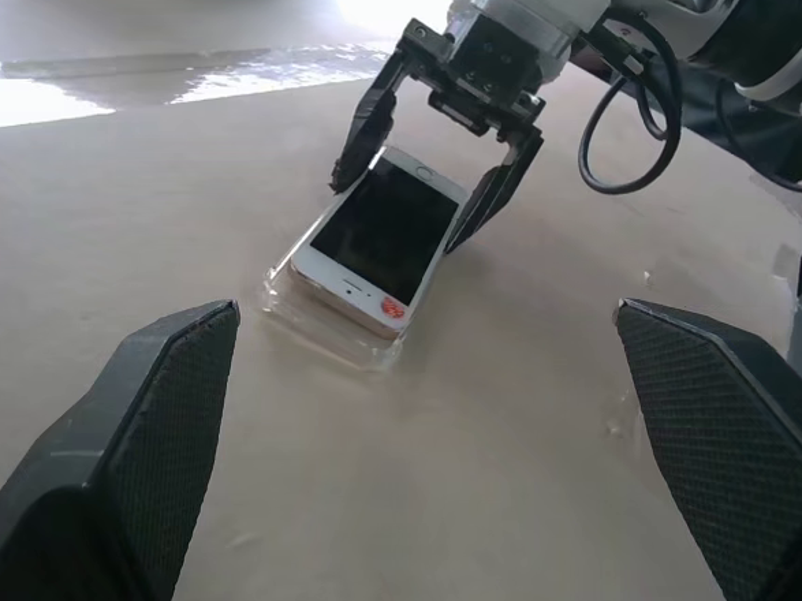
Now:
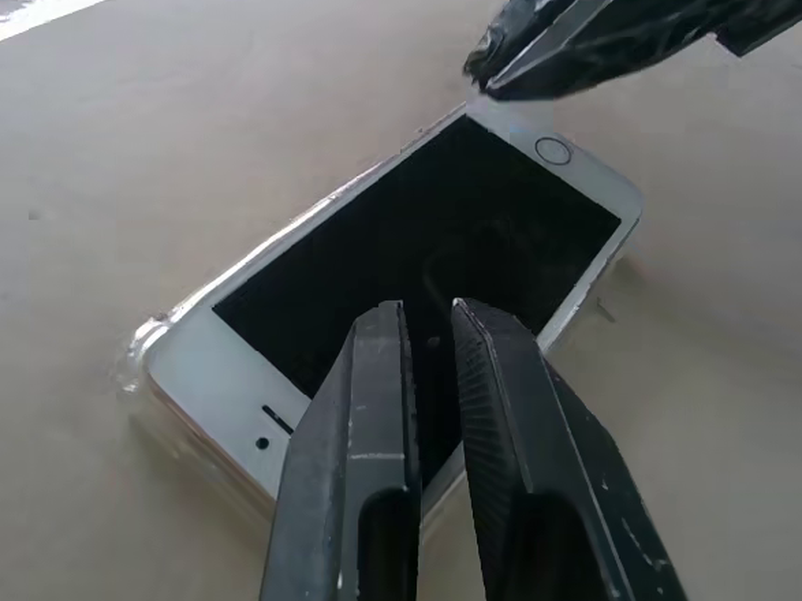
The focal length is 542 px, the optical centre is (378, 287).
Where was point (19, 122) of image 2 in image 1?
[165, 129]
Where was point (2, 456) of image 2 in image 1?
[134, 226]
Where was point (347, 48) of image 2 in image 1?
[334, 136]
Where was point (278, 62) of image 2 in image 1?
[294, 134]
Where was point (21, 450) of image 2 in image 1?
[141, 226]
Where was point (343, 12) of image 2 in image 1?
[340, 121]
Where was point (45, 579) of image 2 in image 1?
[142, 259]
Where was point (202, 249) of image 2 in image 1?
[231, 190]
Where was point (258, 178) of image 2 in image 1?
[266, 174]
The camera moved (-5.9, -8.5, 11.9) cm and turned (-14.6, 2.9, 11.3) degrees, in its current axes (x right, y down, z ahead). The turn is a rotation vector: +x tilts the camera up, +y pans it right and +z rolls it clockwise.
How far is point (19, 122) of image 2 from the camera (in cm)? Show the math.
Same point in image 1: (165, 129)
Lens distortion: small
With the camera's turn undone = (165, 129) rotated by (14.6, -2.9, -11.3) degrees = (62, 15)
Shift in y = 15 − 122 = -107 px
Pixels from centre = 15 − 287 = -272 px
Depth = (focal length × move down − pixels from centre × move ahead) / shift = (542 × (-8.5) − (-272) × 11.9) / (-107) = (-4607 − (-3236.8)) / (-107) = -1370.2 / (-107) = 12.8 cm
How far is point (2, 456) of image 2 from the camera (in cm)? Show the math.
Same point in image 1: (134, 226)
Lens distortion: small
With the camera's turn undone = (134, 226) rotated by (14.6, -2.9, -11.3) degrees = (64, 134)
Shift in y = 134 − 456 = -322 px
Pixels from centre = 134 − 287 = -153 px
Depth = (focal length × move down − pixels from centre × move ahead) / shift = (542 × (-8.5) − (-153) × 11.9) / (-322) = (-4607 − (-1820.7)) / (-322) = -2786.3 / (-322) = 8.7 cm
